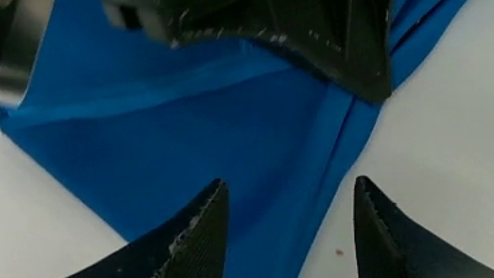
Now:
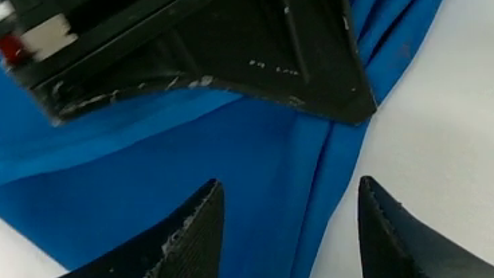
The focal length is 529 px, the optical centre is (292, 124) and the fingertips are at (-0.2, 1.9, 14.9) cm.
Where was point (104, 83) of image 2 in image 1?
[214, 20]
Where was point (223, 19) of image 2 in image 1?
out of view
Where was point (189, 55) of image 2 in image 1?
[274, 14]
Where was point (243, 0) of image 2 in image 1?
out of view
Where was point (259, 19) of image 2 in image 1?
[321, 0]
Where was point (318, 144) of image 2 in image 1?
[341, 116]
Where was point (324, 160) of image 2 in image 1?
[344, 130]
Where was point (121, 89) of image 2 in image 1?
[226, 27]
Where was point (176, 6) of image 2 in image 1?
out of view
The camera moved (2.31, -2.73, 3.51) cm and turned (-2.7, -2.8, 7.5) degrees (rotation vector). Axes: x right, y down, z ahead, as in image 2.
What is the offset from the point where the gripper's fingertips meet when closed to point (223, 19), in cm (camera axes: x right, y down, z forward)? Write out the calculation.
Match in image 1: out of view, so can't triangulate
Estimated depth ≈ 16.3 cm
Right of the camera = (x - centre x) * depth / focal length = (223 - 292) * 16.3 / 529 = -2.1 cm
Down from the camera = (y - centre y) * depth / focal length = (19 - 124) * 16.3 / 529 = -3.2 cm
Offset = (right, down, depth) - fingertips = (-2.1, -3.2, 16.3) - (-0.2, 1.9, 14.9) = (-1.9, -5.1, 1.4) cm
Between the fingers? no
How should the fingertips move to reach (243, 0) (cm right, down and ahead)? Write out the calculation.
Match in image 1: out of view, so can't triangulate
Estimated depth ≈ 16.5 cm
Right of the camera = (x - centre x) * depth / focal length = (243 - 292) * 16.5 / 529 = -1.5 cm
Down from the camera = (y - centre y) * depth / focal length = (0 - 124) * 16.5 / 529 = -3.9 cm
Offset = (right, down, depth) - fingertips = (-1.5, -3.9, 16.5) - (-0.2, 1.9, 14.9) = (-1.3, -5.8, 1.6) cm
Between the fingers? no
